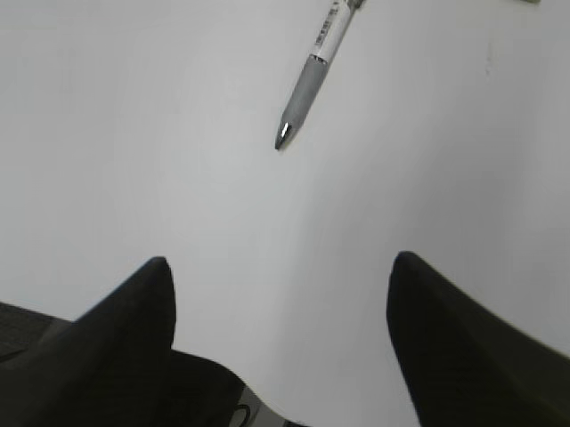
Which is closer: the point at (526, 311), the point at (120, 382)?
The point at (120, 382)

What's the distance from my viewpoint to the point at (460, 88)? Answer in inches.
9.4in

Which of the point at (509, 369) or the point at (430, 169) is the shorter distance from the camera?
The point at (509, 369)

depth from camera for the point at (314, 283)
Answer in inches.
10.1in

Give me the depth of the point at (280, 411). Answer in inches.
10.5in

